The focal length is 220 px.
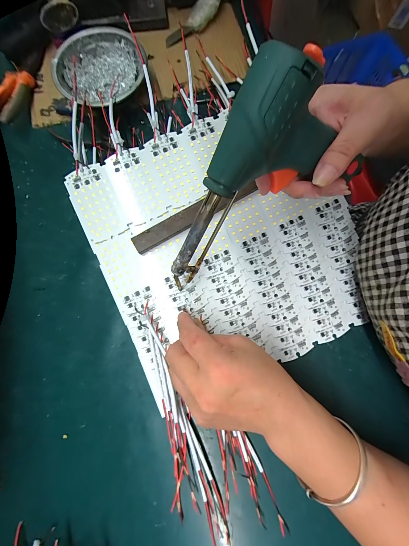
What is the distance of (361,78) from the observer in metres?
1.059

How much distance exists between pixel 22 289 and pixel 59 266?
0.053 m

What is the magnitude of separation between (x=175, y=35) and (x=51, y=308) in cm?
45.5

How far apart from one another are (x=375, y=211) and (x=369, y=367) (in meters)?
0.179

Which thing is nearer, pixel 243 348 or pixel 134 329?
pixel 243 348

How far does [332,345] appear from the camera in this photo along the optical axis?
0.259 meters

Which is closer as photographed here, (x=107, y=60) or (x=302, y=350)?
(x=302, y=350)

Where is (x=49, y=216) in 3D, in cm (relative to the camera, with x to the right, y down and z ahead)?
(-21.6, -7.8, 29.9)

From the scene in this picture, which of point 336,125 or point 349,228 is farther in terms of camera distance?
point 349,228

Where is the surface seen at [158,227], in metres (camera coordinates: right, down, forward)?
(-0.053, -0.051, 0.244)

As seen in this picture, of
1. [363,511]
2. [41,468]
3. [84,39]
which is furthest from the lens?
[84,39]

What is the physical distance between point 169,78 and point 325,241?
1.103ft

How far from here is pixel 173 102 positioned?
1.089 feet

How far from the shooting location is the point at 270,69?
0.120 metres

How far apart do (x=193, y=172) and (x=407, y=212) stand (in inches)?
8.43

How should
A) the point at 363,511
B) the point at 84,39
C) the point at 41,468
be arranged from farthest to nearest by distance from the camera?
the point at 84,39, the point at 41,468, the point at 363,511

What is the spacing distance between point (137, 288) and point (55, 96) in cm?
33.5

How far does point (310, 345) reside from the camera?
0.853ft

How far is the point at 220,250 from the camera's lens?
255 mm

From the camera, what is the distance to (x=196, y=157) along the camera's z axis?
261 mm

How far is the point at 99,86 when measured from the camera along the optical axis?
0.321 m

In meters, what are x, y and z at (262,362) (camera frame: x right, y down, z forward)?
(0.048, 0.074, 0.179)

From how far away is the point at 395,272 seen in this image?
0.638 feet
